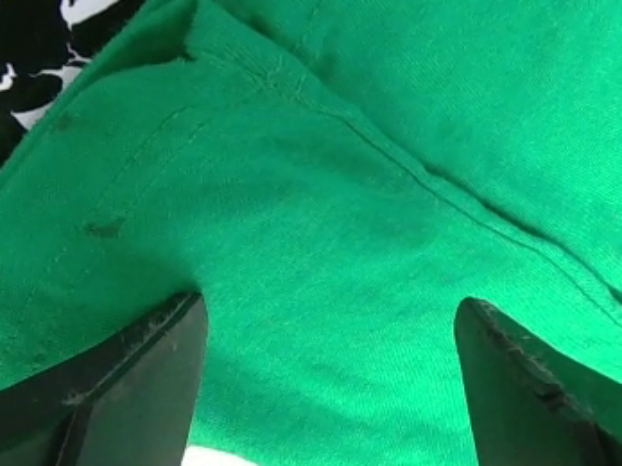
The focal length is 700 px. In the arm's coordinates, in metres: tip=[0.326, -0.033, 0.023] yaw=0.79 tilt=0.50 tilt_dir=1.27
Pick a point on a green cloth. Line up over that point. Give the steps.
Green cloth: at (544, 52)
Going straight down, the gripper lands at: (297, 273)
Gap right in the picture: about 0.058 m
Gap up in the picture: about 0.045 m
Picture right, in the arm's axes = (cos(yaw), sin(yaw)) = (cos(0.79), sin(0.79)) = (0.704, 0.710)
Picture up, in the arm's axes = (-sin(yaw), cos(yaw)) = (-0.710, 0.704)
Move = gap right * picture right + gap up * picture up = 0.058 * (0.704, 0.710) + 0.045 * (-0.710, 0.704) = (0.009, 0.073) m
Target = tip + move = (0.326, -0.033) + (0.009, 0.073) = (0.335, 0.040) m
Distance to move = sqrt(0.009^2 + 0.073^2) = 0.074 m
Already lined up (within 0.02 m)? 0.074 >= 0.02, so no
